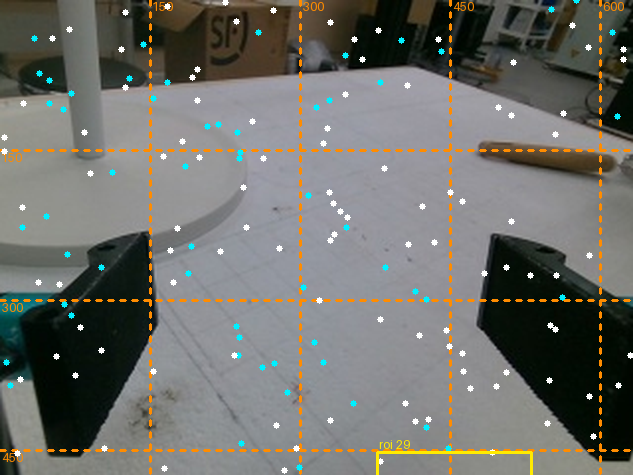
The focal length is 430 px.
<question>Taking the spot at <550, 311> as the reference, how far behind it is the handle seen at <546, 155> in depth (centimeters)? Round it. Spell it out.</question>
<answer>thirty-four centimetres</answer>
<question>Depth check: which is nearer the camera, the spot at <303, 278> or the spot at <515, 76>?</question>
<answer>the spot at <303, 278></answer>
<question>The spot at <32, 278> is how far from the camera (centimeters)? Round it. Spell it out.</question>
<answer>nineteen centimetres</answer>
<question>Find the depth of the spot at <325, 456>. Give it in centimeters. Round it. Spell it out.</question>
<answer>fifteen centimetres</answer>
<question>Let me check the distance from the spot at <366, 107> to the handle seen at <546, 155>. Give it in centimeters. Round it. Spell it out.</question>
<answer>nineteen centimetres</answer>
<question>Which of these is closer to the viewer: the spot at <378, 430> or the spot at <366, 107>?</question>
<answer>the spot at <378, 430></answer>
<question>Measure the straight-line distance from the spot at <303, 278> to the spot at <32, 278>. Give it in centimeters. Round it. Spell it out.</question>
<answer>thirteen centimetres</answer>
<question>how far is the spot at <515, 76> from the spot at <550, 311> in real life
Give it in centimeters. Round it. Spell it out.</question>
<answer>four hundred thirty-three centimetres</answer>
